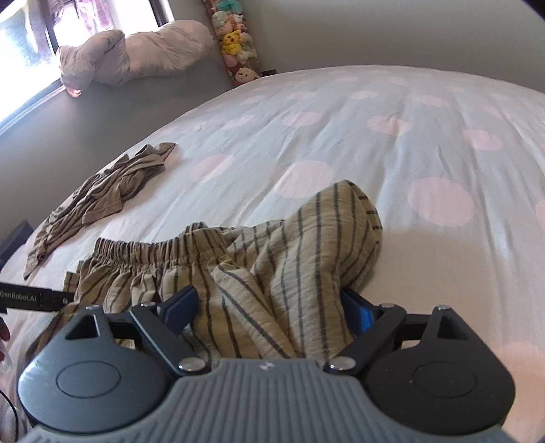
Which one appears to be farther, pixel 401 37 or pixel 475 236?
pixel 401 37

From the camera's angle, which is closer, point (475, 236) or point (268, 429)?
point (268, 429)

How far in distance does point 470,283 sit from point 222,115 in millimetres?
600

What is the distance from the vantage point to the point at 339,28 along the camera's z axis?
4.301 ft

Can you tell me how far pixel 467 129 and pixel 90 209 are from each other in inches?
24.88

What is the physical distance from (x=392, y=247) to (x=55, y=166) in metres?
1.56

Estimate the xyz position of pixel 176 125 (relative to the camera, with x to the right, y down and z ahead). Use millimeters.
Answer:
(-256, -291, 648)

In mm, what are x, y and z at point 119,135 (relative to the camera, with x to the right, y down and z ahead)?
(-916, -573, 1309)

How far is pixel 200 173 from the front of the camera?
347 mm

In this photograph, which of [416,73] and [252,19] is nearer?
[416,73]

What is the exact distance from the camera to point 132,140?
4.577ft

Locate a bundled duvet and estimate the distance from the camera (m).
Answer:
[136, 51], 1.085 m

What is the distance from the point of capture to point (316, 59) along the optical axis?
1.58 metres

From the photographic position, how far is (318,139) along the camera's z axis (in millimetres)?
341

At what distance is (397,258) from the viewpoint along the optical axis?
0.17 metres

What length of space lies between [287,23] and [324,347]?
2.10 metres

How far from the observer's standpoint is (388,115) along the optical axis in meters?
0.37

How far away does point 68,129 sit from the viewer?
102.0 centimetres
